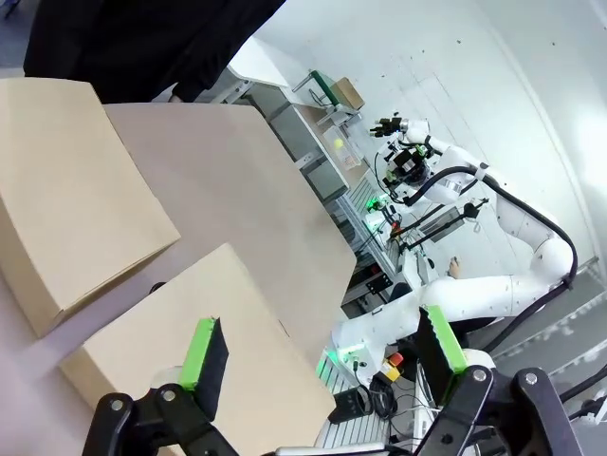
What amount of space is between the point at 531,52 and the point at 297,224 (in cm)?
280.9

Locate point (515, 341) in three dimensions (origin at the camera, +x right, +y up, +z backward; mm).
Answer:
(2089, -1068, -2829)

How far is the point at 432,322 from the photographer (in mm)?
125

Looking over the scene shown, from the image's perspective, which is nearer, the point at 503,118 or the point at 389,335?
the point at 389,335

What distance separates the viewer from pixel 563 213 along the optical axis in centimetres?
279.7

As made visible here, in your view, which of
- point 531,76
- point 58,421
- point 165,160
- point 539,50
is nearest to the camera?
point 58,421

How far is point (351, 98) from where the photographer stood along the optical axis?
2754 millimetres

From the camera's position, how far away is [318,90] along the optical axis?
86.55 inches

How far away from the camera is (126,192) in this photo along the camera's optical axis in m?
0.340

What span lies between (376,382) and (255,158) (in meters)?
0.776

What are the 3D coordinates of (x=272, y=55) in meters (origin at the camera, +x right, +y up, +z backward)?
(-0.186, 1.072, -1.892)

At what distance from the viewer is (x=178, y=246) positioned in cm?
49.4

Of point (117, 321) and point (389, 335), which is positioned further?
point (389, 335)

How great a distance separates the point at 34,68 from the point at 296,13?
103.22 inches

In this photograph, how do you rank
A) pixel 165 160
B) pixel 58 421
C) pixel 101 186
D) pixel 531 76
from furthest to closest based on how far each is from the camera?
1. pixel 531 76
2. pixel 165 160
3. pixel 101 186
4. pixel 58 421

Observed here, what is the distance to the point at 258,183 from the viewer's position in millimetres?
798

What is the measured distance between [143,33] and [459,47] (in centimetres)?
310.6

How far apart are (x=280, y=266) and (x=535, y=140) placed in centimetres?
317.8

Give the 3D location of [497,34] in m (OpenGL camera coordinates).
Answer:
(1.829, 1.867, -2.496)

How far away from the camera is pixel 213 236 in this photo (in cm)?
57.6

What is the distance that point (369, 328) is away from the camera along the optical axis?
0.941m

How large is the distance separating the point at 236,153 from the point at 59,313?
0.616 meters

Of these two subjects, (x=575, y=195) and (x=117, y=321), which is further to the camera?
(x=575, y=195)
